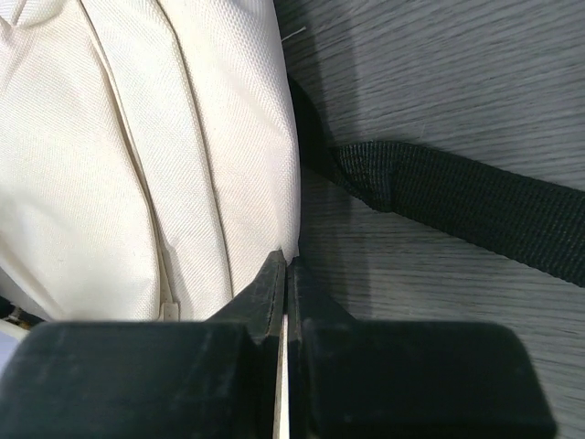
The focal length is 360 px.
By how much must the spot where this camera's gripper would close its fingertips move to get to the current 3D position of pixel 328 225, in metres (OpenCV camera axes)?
(0.018, -0.015, 0.012)

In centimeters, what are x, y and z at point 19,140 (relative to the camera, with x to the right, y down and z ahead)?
(-13.3, -3.8, 17.1)

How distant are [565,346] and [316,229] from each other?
0.326 feet

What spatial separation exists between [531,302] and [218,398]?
12.0cm

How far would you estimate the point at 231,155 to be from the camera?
0.444 ft

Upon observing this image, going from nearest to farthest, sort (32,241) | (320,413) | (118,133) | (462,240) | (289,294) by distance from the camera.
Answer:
(320,413), (289,294), (462,240), (118,133), (32,241)

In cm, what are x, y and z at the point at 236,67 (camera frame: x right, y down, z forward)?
(-1.9, -5.0, 11.6)

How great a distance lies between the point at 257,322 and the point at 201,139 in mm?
83

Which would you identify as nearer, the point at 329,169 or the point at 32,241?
the point at 329,169

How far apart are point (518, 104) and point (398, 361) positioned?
0.107 meters

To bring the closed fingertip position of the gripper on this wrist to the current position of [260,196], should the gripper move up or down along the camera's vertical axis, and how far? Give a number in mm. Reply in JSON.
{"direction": "up", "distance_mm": 27}

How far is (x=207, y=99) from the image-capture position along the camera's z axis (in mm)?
131

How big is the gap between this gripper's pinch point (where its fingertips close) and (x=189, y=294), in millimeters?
51

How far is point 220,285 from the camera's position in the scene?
159 millimetres

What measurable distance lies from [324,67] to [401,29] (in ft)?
0.110

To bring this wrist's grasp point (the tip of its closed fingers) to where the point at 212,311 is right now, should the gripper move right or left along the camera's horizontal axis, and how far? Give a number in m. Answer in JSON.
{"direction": "left", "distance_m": 0.035}

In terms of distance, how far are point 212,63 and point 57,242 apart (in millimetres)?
131

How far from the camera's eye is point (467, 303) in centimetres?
13.0

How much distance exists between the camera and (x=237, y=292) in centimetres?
16.2

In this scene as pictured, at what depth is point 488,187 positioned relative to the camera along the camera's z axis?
0.116 metres

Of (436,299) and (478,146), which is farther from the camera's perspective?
(436,299)

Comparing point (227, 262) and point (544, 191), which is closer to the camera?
point (544, 191)

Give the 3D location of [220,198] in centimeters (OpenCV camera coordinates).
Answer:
(-3.0, -0.9, 14.6)

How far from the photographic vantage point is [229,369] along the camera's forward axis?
3.6 centimetres

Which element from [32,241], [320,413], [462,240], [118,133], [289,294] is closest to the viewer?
[320,413]

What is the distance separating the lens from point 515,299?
0.119m

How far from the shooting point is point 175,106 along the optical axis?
135 millimetres
